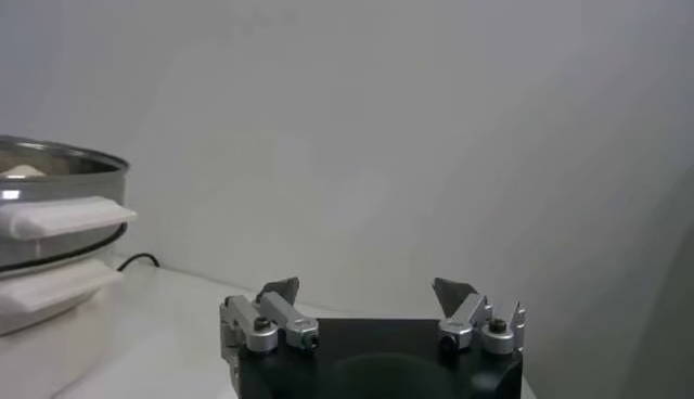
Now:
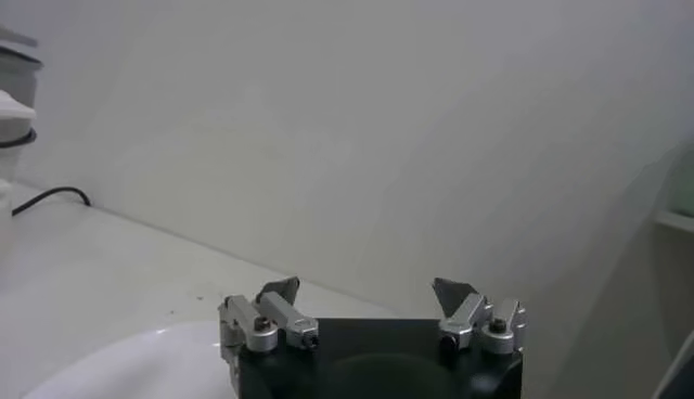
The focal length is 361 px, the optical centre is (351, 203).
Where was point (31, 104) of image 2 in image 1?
[123, 201]
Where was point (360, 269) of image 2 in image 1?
[410, 300]
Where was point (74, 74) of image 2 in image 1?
[136, 153]
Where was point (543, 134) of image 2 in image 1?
[573, 153]
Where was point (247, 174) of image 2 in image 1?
[295, 223]
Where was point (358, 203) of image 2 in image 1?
[401, 238]
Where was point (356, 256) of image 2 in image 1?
[405, 288]
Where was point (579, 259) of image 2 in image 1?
[628, 269]
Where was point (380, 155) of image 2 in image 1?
[416, 192]
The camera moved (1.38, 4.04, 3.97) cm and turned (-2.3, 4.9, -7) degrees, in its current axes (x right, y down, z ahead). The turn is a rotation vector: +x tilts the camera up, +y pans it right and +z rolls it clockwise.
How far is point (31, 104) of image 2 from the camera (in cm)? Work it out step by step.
Match in image 1: (123, 201)
Lens distortion: small
Without the rotation = (123, 201) rotated by (2.3, -4.9, 7) degrees = (80, 154)
Parallax in y = 154 − 104 = 50 px
Pixels from centre = 154 − 203 = -49 px
Depth = (focal length × move down − pixels from centre × move ahead) / parallax = (361 × 4.04 − (-49) × 3.97) / 50 = (1458.44 − (-194.53)) / 50 = 1652.97 / 50 = 33.1 cm
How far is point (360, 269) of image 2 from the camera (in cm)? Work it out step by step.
Match in image 1: (410, 300)
Lens distortion: small
Without the rotation = (410, 300) rotated by (2.3, -4.9, 7) degrees = (367, 288)
Parallax in y = 288 − 269 = 19 px
Pixels from centre = 288 − 203 = 85 px
Depth = (focal length × move down − pixels from centre × move ahead) / parallax = (361 × 4.04 − 85 × 3.97) / 19 = (1458.44 − 337.45) / 19 = 1120.99 / 19 = 59.0 cm
